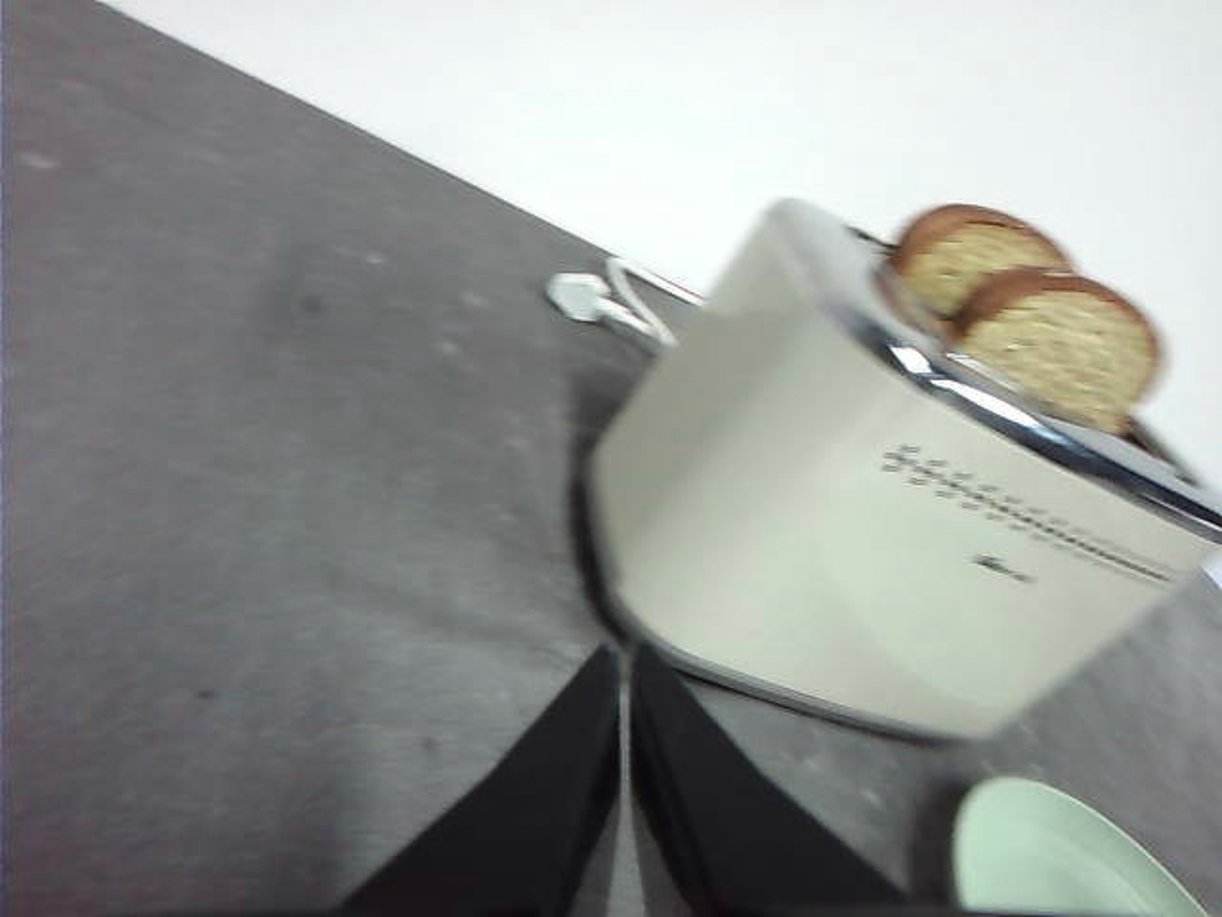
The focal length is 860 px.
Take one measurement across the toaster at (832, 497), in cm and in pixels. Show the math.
True size ≈ 24.8 cm
Opposite edges: (653, 366), (1071, 671)
Size in pixels = √((1071 - 653)² + (671 - 366)²) = 517 px
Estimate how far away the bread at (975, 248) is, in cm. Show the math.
True size ≈ 6.0 cm
Opposite edges: (903, 278), (1029, 227)
Size in pixels = √((1029 - 903)² + (278 - 227)²) = 136 px
Depth = focal length × true size / size in pixels = 860 × 6.0 / 136 = 37.9 cm
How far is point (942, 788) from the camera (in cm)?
44.2
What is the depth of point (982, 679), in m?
0.408
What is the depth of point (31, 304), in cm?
35.6
